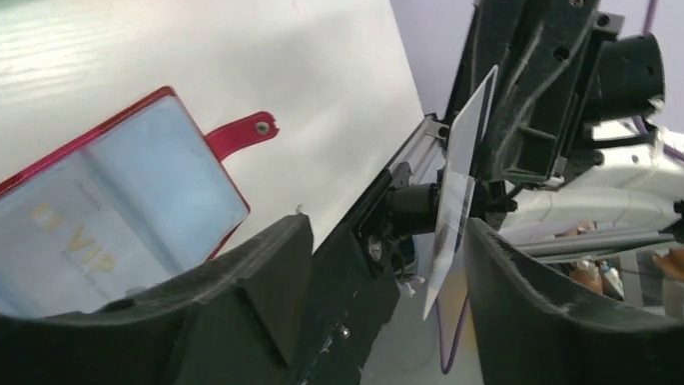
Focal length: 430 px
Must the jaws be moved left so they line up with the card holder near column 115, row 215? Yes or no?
yes
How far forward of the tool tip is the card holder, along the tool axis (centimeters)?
4.2 cm
